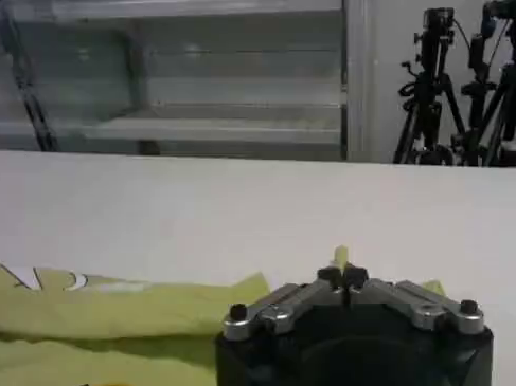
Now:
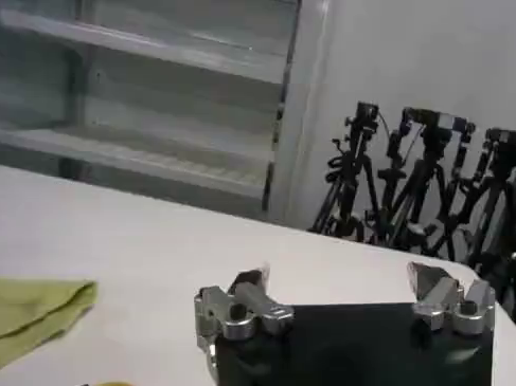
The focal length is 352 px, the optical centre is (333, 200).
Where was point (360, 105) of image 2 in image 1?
[432, 12]
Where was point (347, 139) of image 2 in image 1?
[418, 59]
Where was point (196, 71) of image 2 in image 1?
[241, 23]
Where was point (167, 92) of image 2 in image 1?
[219, 54]
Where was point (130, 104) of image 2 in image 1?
[187, 75]
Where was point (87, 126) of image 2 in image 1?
[154, 107]
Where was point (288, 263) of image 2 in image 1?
[403, 203]
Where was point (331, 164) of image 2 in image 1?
[402, 93]
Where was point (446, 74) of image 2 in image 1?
out of view
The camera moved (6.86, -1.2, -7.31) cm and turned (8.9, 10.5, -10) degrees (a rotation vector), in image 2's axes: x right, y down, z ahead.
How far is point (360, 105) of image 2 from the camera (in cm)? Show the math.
Match in image 1: (432, 12)
Lens distortion: small
With the camera's turn undone = (432, 12) rotated by (-8.9, -10.5, 10) degrees = (385, 95)
Disparity in x = 385 - 360 = 25 px
Pixels from centre = 385 - 333 = 52 px
Depth = (focal length * move right - pixels from centre * move ahead) / disparity = (352 * 6.86 - 52 * (-7.31)) / 25 = (2414.72 - (-380.12)) / 25 = 2794.84 / 25 = 111.8 cm
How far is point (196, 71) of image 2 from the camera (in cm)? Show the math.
Match in image 1: (241, 23)
Lens distortion: small
With the camera's turn undone = (241, 23) rotated by (-8.9, -10.5, 10) degrees = (205, 61)
Disparity in y = 61 - 71 = -10 px
Pixels from centre = 61 - 200 = -139 px
Depth = (focal length * move down - pixels from centre * move ahead) / disparity = (352 * (-1.2) - (-139) * (-7.31)) / (-10) = (-422.4 - 1016.09) / (-10) = -1438.49 / (-10) = 143.8 cm
